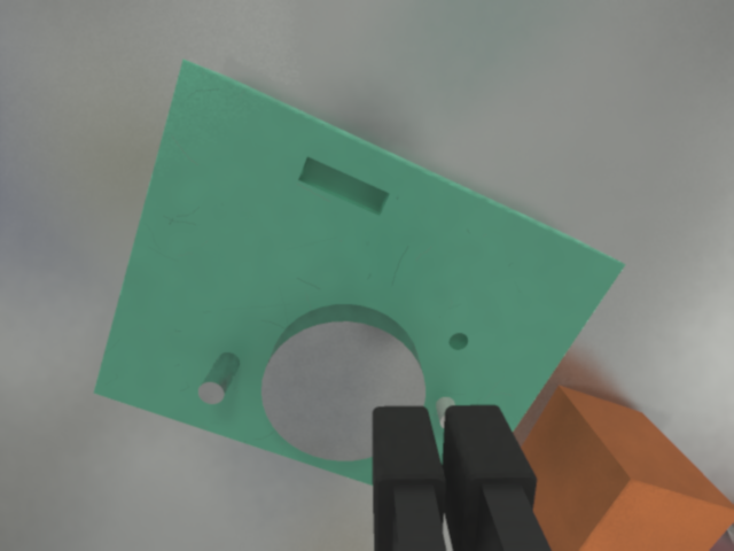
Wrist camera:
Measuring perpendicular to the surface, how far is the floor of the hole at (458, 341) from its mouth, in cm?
about 0.4 cm
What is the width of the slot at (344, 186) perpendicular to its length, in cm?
about 0.7 cm
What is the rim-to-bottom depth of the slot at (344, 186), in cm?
about 0.6 cm
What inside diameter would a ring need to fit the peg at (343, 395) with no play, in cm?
about 4.9 cm
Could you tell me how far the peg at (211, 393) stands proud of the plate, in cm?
about 1.7 cm
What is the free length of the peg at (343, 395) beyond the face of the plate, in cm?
about 1.2 cm
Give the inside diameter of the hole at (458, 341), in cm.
about 0.6 cm
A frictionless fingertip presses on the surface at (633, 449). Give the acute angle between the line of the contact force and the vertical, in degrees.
about 90°
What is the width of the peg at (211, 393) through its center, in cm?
about 0.7 cm
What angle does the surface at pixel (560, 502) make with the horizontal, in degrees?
about 90°
